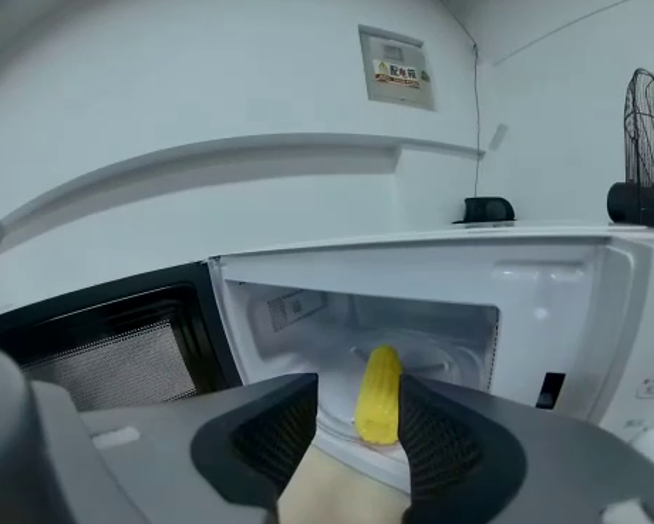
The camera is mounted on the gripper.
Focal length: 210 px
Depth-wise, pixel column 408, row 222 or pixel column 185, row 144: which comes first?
Looks like pixel column 185, row 144.
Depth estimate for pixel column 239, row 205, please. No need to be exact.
Somewhere near 1045mm.
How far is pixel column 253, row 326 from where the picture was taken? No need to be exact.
It's roughly 297mm from the lens.
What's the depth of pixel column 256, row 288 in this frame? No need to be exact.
Around 301mm.
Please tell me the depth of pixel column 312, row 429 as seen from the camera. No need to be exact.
The camera is 87mm from pixel column 312, row 429.
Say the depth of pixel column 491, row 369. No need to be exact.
Pixel column 491, row 369 sits about 85mm away.
